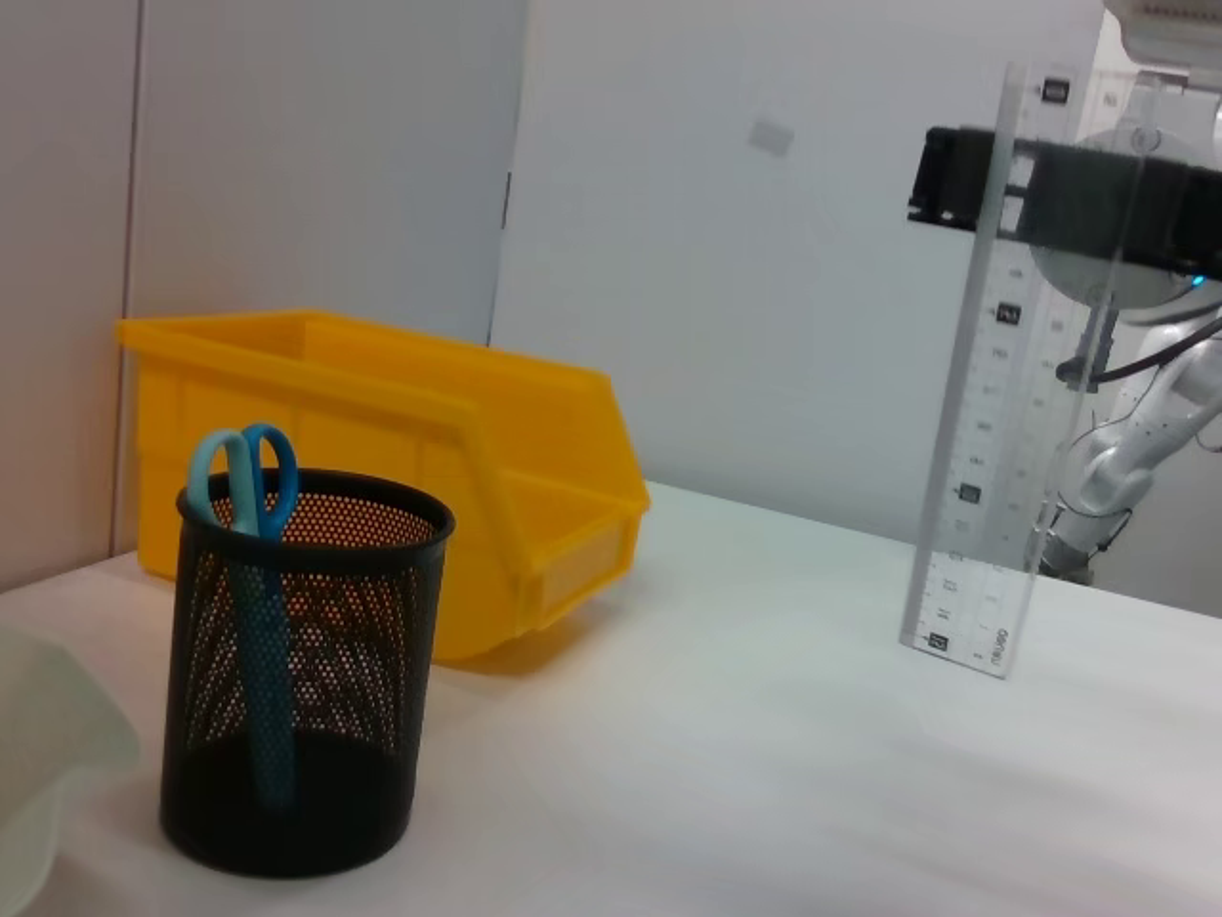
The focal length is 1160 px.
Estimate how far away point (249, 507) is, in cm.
35.7
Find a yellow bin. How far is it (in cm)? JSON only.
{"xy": [510, 438], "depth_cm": 60.4}
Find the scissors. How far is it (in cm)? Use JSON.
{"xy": [260, 597], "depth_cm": 32.6}
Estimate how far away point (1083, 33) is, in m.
0.77
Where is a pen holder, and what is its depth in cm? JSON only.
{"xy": [350, 583], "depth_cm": 32.8}
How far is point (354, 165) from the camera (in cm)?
70.3
